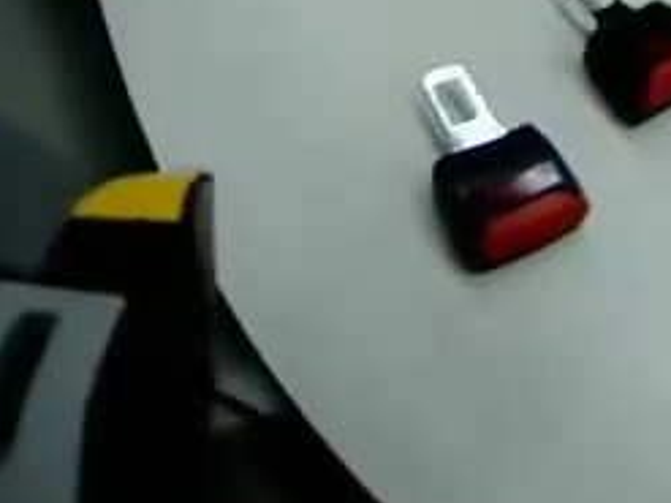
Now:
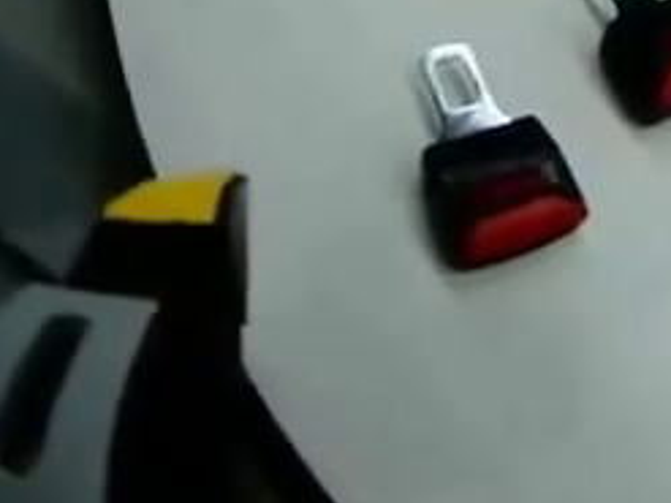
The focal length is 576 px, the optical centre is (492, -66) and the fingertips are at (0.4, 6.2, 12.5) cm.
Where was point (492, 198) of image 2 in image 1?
[502, 203]
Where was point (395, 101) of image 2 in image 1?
[400, 124]
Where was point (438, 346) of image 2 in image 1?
[461, 345]
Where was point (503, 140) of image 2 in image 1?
[506, 149]
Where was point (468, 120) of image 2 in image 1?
[471, 135]
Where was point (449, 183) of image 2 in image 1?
[462, 194]
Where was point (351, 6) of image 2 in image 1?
[348, 41]
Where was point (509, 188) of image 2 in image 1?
[516, 193]
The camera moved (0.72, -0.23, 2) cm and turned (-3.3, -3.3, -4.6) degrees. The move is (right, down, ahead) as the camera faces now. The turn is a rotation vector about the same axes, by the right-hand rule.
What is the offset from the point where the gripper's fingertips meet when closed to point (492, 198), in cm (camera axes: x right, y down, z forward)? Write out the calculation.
Match in image 1: (502, 203)
Lens distortion: significant, but it mostly cancels in the depth
Without the rotation = (502, 203) rotated by (3.3, 3.3, 4.6) degrees = (515, 165)
Parallax in y = 165 - 198 = -33 px
Pixels from centre = 165 - (-66) = 231 px
Depth = (focal length * move down - pixels from centre * move ahead) / parallax = (576 * (-0.23) - 231 * 2) / (-33) = (-132.48 - 462) / (-33) = -594.48 / (-33) = 18.0 cm
Right of the camera ~ 0.0 cm
Down from the camera ~ 8.9 cm
Offset = (right, down, depth) - fingertips = (0.0, 8.9, 18.0) - (0.4, 6.2, 12.5) = (-0.4, 2.7, 5.5) cm
Is that point where the fingertips would close? no
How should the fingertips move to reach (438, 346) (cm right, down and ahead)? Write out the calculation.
Match in image 1: (461, 345)
Lens distortion: significant, but it mostly cancels in the depth
Without the rotation = (461, 345) rotated by (3.3, 3.3, 4.6) degrees = (465, 293)
Parallax in y = 293 - 346 = -53 px
Pixels from centre = 293 - (-66) = 359 px
Depth = (focal length * move down - pixels from centre * move ahead) / parallax = (576 * (-0.23) - 359 * 2) / (-53) = (-132.48 - 718) / (-53) = -850.48 / (-53) = 16.0 cm
Right of the camera ~ -1.8 cm
Down from the camera ~ 14.1 cm
Offset = (right, down, depth) - fingertips = (-1.8, 14.1, 16.0) - (0.4, 6.2, 12.5) = (-2.2, 7.9, 3.5) cm
Is that point where the fingertips would close? no
